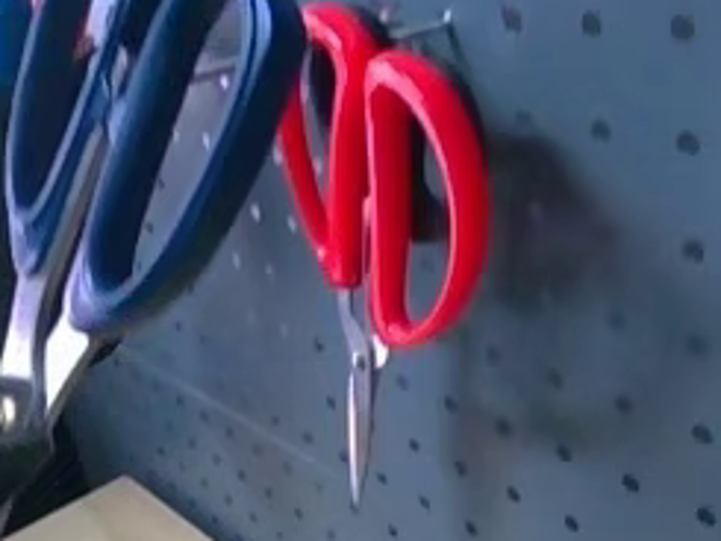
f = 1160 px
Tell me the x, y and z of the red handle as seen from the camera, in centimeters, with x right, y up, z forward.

(3.4, 7.1, 25.4)

